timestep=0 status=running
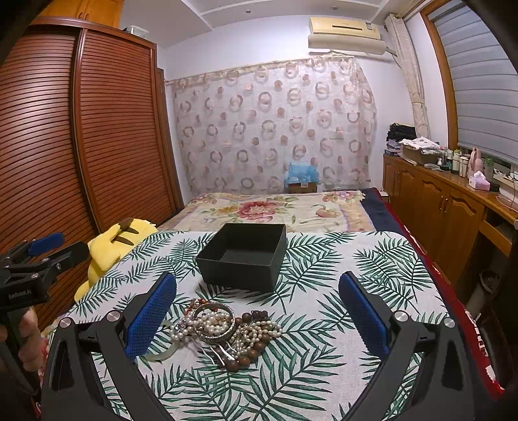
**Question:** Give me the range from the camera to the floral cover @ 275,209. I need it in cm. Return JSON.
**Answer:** {"value_cm": 132.2}

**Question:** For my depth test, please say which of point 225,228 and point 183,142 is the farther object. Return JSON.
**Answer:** {"value": "point 183,142"}

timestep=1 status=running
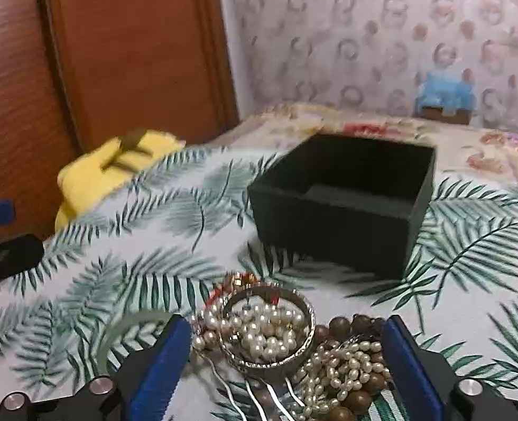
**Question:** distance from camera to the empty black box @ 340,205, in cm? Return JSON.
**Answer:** {"value_cm": 21.0}

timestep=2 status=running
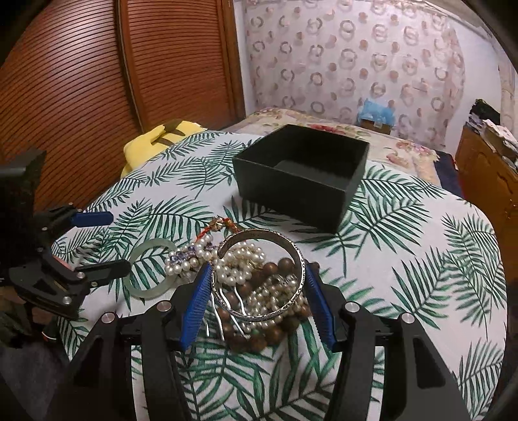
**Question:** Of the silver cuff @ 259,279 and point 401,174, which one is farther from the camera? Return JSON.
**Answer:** {"value": "point 401,174"}

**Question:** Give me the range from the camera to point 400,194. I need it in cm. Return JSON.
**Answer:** {"value_cm": 22.6}

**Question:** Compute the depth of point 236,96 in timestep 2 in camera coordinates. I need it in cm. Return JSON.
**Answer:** {"value_cm": 131.6}

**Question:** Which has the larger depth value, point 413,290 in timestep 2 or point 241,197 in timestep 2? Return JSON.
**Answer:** {"value": "point 241,197 in timestep 2"}

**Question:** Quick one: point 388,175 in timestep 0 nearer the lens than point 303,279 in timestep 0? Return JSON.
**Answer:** {"value": false}

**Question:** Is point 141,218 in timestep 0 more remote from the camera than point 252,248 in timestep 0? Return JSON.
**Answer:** {"value": true}

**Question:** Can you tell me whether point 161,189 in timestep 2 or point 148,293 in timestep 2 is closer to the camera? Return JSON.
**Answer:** {"value": "point 148,293 in timestep 2"}

